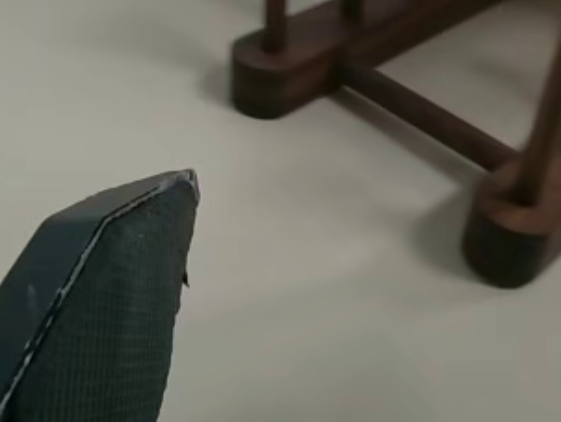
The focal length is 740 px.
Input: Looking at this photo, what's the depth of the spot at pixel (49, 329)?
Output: The depth is 67 millimeters.
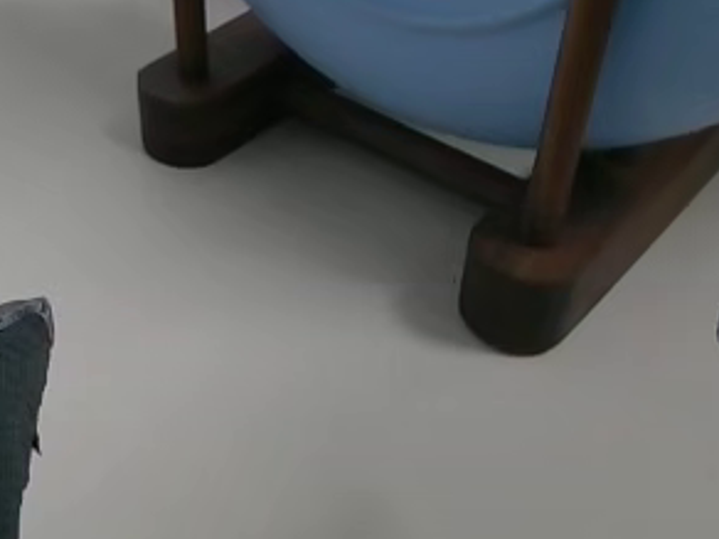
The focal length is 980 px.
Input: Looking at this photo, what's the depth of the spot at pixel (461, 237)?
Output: The depth is 218 millimeters.
